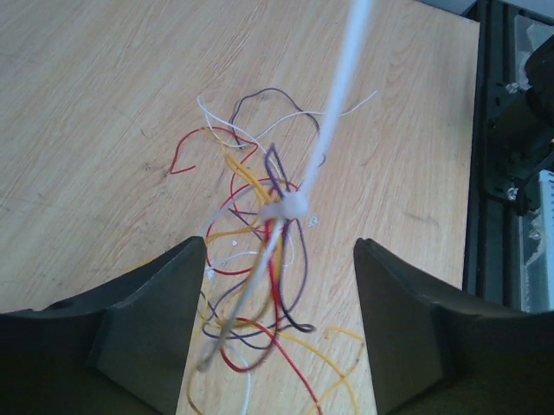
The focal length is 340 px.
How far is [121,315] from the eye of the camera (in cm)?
7.2

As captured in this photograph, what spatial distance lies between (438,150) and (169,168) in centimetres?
32.4

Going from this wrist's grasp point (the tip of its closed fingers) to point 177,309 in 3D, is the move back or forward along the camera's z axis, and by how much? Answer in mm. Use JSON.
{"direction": "back", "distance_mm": 41}

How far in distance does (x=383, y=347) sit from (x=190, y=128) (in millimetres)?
336

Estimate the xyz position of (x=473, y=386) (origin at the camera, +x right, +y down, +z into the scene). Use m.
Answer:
(0.035, 0.032, 0.060)

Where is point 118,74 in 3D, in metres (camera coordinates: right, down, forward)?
(-0.190, -0.160, 0.401)

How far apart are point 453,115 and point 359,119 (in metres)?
0.14

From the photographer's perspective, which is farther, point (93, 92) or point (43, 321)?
point (93, 92)

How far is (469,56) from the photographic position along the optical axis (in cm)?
51.0

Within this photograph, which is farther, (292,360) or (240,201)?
(240,201)

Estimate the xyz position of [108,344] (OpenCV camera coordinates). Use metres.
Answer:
(-0.033, 0.027, 0.067)

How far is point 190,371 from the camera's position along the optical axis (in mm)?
280

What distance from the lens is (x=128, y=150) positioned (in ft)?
1.18

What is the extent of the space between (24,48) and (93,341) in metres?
0.48

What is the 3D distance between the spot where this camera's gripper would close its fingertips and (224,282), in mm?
179

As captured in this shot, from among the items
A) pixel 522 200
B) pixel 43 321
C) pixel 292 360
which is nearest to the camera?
pixel 43 321

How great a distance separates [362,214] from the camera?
1.204 feet

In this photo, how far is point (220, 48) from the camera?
1.448 ft

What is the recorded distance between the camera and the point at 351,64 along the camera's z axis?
1.523ft

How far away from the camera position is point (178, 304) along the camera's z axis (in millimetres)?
110

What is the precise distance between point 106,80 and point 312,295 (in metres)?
0.34

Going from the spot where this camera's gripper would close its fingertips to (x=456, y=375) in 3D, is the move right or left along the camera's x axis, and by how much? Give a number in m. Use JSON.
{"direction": "right", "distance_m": 0.040}

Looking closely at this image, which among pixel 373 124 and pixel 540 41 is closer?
pixel 373 124

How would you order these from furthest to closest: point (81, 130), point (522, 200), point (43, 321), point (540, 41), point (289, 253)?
point (540, 41)
point (522, 200)
point (81, 130)
point (289, 253)
point (43, 321)

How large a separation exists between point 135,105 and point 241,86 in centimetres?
12.7

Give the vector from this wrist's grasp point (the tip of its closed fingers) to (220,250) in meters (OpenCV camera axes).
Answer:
(-0.049, 0.022, 0.178)

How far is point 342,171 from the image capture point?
38.7cm
